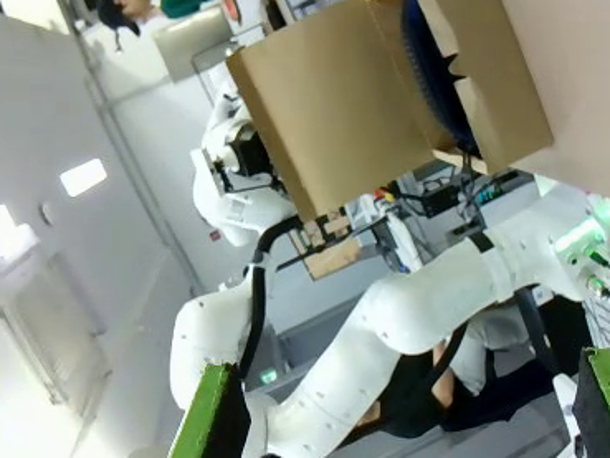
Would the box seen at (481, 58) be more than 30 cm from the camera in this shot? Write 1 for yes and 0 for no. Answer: 1
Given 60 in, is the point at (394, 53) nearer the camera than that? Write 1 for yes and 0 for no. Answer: 1
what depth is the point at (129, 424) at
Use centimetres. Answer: 332.2 cm
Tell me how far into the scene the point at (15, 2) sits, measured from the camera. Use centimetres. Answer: 521.8 cm
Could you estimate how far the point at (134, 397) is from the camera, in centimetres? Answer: 355.2 cm
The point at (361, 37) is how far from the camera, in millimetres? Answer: 763 mm
